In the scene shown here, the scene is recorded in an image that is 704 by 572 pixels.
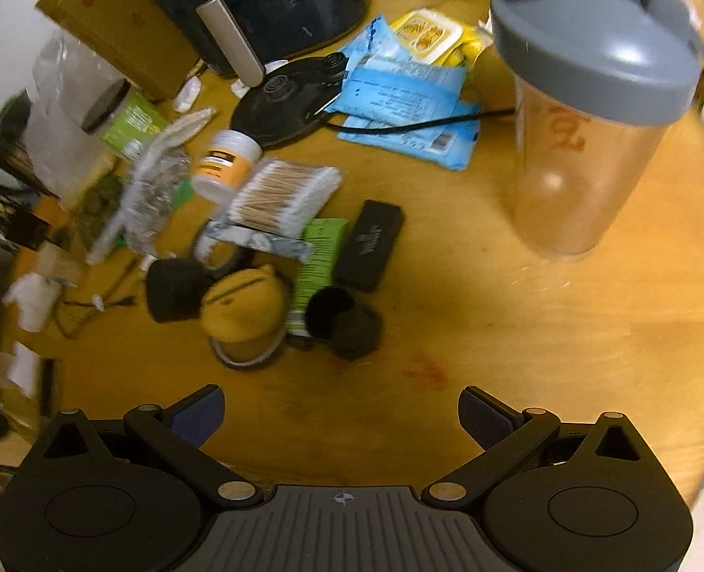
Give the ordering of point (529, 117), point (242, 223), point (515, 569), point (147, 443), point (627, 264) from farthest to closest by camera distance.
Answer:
point (242, 223), point (627, 264), point (529, 117), point (147, 443), point (515, 569)

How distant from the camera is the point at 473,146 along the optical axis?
268 mm

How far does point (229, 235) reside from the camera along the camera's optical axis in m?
0.295

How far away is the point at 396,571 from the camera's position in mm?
41

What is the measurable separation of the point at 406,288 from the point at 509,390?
0.323ft

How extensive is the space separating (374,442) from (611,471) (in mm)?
188

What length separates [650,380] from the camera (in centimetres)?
18.0

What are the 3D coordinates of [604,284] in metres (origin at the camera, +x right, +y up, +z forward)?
(0.176, 0.005, 0.212)

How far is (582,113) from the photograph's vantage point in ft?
0.322

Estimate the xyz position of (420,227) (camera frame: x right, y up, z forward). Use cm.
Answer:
(5.1, 4.4, 26.9)

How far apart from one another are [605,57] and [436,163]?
0.202 meters

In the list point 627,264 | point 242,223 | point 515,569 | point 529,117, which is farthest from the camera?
point 242,223

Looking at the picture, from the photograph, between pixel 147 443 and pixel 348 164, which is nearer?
pixel 147 443

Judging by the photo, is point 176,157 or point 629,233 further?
point 176,157

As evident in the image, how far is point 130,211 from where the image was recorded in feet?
1.187

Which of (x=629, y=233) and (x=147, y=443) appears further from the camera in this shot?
(x=629, y=233)

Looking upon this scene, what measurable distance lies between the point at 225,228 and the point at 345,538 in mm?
286

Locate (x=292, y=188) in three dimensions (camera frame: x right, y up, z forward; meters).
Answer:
(-0.048, 0.079, 0.288)

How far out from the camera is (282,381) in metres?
0.263

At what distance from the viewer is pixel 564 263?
0.734 ft

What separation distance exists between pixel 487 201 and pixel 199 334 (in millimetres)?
265

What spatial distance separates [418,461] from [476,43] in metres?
0.345

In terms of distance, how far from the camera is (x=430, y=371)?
0.761ft
